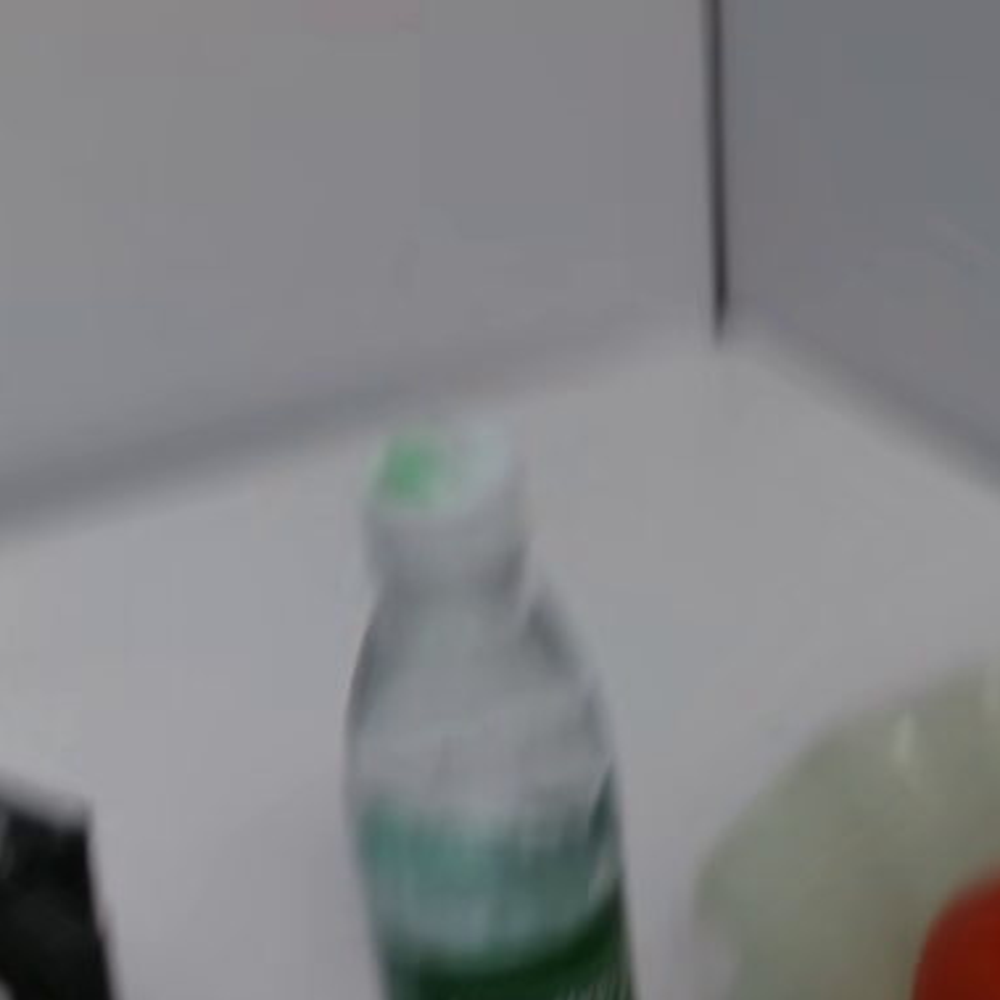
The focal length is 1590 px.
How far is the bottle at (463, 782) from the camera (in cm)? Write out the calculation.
True size ≈ 6.0 cm
Edges: (345, 793), (616, 770)
Apparent size = √((616 - 345)² + (793 - 770)²) = 272 px
Distance = focal length · true size / apparent size = 1590 · 6.0 / 272 = 35.1 cm
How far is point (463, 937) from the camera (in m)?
0.340
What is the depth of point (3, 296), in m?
0.726
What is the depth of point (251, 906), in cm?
49.9
